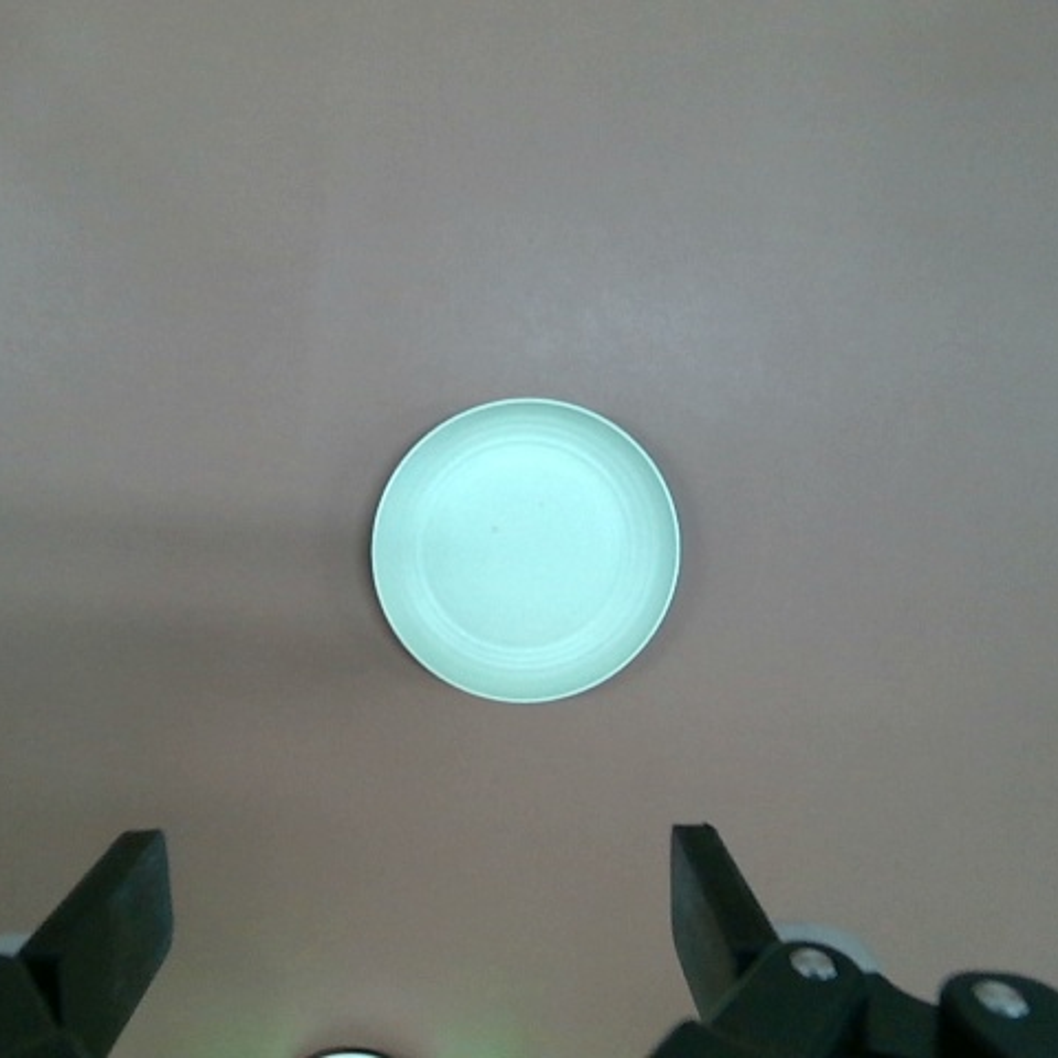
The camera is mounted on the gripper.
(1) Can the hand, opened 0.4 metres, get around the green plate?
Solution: yes
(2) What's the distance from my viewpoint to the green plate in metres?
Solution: Somewhere near 0.638 metres.
